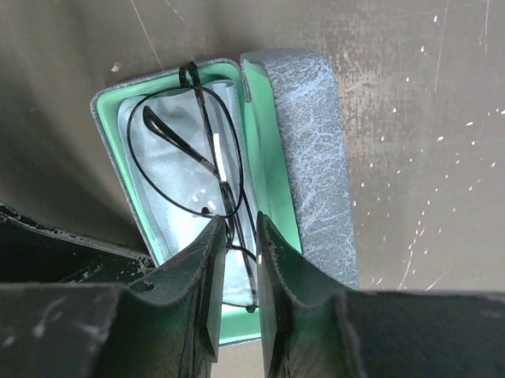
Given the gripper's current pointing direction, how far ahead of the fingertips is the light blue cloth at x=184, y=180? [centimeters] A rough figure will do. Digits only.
3

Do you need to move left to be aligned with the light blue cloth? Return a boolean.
True

